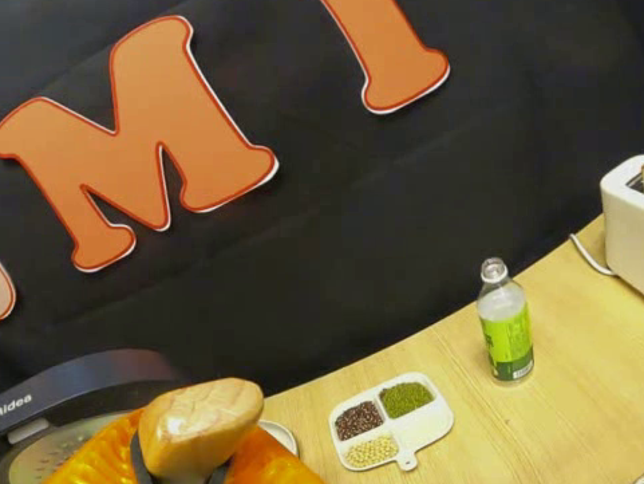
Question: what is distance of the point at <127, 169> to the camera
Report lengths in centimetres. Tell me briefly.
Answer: Looks like 58.6 cm.

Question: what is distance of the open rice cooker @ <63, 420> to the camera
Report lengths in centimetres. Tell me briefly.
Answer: Looks like 18.8 cm.

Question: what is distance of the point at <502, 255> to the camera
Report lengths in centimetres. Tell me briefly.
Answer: Looks like 78.0 cm.

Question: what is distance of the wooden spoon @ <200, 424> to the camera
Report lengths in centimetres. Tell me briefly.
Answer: Looks like 9.9 cm.

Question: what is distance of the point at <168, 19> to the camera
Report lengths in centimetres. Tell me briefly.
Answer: Looks like 51.9 cm.

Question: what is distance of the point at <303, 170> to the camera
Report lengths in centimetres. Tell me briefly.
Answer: Looks like 64.7 cm.

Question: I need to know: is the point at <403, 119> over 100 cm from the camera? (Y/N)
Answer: N

